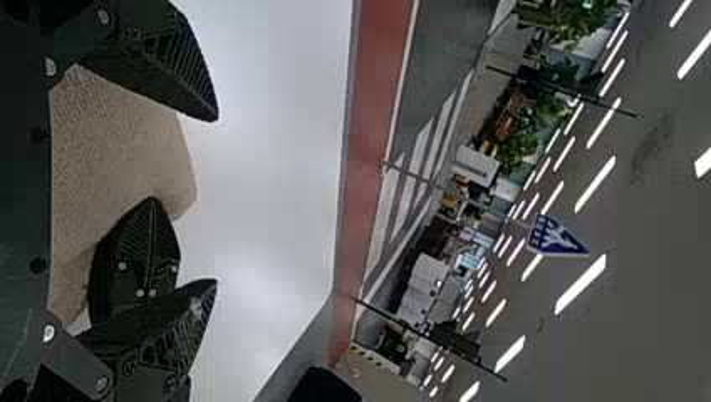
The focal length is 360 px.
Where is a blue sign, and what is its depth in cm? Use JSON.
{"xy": [557, 235], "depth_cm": 313.1}
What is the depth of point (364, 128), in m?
2.936
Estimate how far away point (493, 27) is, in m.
5.915
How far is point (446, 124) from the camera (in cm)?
577.2
